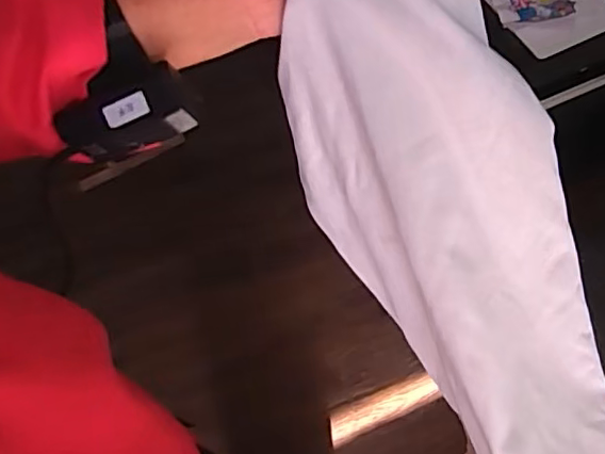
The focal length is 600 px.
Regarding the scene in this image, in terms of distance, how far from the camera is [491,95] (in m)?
0.345

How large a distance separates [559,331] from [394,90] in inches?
7.40

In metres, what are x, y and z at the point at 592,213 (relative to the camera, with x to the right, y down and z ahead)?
(0.480, -0.025, 0.917)

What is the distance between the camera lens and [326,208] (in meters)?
0.446

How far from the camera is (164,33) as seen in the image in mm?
376

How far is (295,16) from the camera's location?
0.371 m

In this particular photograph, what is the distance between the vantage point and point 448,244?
0.352 m

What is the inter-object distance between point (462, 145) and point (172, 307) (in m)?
1.217

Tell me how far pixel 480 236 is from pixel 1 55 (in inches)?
10.52

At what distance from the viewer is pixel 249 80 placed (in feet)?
5.554

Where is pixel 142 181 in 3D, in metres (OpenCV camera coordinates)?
(-0.393, -0.111, 1.760)

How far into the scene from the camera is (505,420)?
348mm

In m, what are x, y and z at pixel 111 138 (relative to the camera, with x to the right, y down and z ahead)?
(-0.097, -0.046, 0.367)

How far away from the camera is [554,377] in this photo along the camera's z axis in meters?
0.367

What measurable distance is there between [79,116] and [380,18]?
17.0 cm

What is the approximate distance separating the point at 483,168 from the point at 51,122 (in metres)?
0.238

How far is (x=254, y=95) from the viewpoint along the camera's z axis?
169.3 cm
